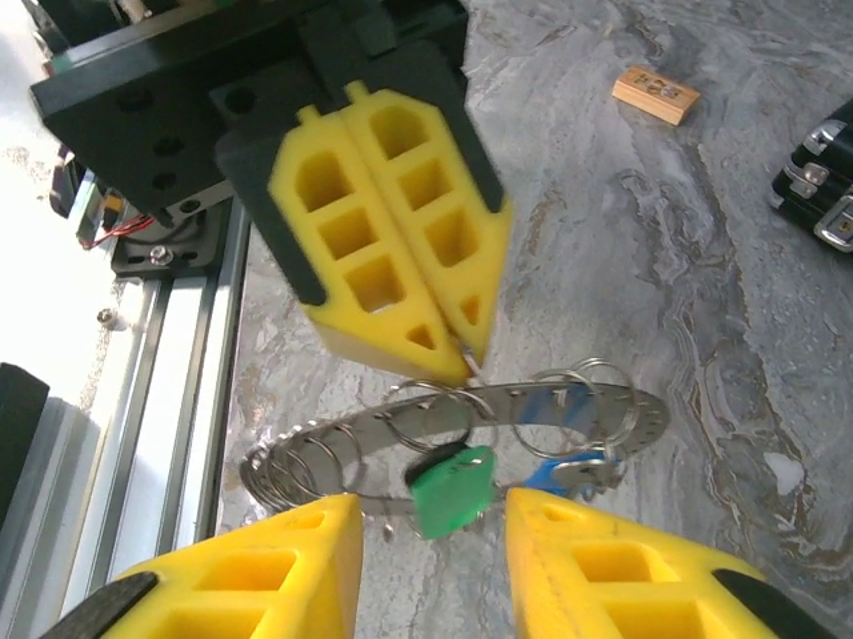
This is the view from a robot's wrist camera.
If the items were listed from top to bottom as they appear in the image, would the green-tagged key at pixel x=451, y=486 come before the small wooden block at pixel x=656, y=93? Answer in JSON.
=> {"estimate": "no"}
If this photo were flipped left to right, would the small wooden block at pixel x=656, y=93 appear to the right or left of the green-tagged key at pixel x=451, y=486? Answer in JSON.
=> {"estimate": "left"}
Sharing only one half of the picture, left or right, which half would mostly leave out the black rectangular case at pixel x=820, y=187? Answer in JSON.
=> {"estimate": "left"}
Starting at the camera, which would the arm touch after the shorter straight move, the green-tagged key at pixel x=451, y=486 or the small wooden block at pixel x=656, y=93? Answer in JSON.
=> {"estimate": "the green-tagged key"}
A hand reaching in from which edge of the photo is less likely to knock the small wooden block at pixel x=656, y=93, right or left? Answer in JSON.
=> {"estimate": "left"}
